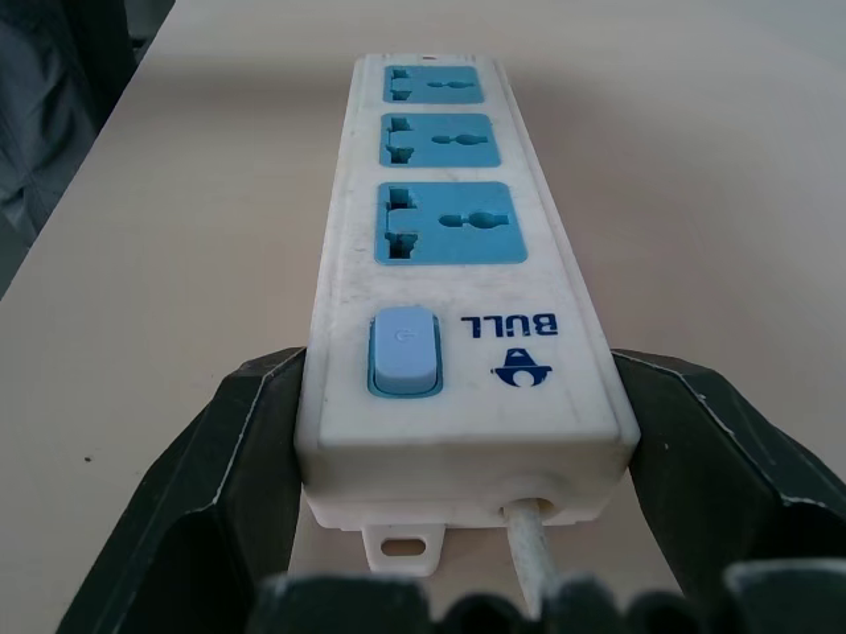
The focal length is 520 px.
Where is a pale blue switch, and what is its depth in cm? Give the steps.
Position in the image: (403, 329)
Opposite edges: (372, 350), (436, 350)
Size in pixels = 436 − 372 = 64 px
Physical size ≈ 1.0 cm
Depth = focal length × physical size ÷ size in pixels = 520 × 1.0 ÷ 64 = 8.1 cm
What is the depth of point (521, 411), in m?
0.080
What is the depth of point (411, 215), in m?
0.115
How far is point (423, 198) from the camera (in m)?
0.120
